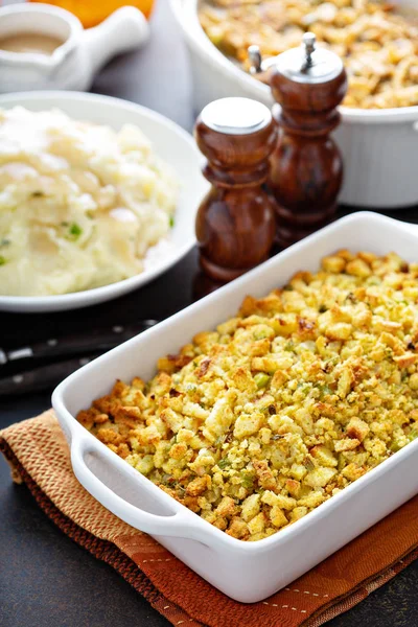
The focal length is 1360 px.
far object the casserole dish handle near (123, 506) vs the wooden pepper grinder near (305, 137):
the wooden pepper grinder
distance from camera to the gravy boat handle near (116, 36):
126.1 centimeters
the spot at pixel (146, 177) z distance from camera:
108.7 centimeters
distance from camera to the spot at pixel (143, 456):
89.1 centimeters
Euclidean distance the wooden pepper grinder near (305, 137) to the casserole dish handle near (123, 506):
36.9 centimeters
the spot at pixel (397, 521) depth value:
91.1 centimeters
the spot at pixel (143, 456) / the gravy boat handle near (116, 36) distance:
51.1 centimeters
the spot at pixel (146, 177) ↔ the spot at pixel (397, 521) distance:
35.1 centimeters
